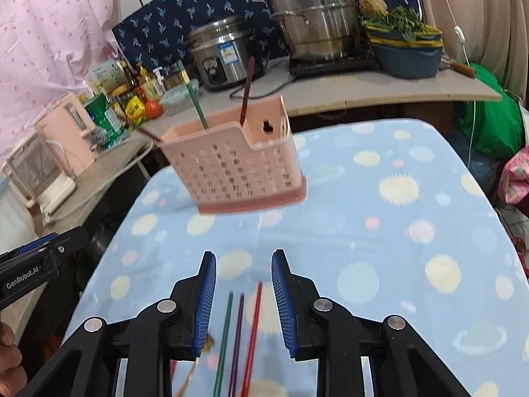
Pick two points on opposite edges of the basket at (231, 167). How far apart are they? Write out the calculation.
Actual span ≈ 15.7 cm
Edge pixels: (218, 112), (246, 210)
Span in the image = √((246 - 218)² + (210 - 112)²) = 102 px
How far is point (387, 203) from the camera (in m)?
0.29
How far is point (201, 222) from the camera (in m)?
0.41
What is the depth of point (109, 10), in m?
0.85
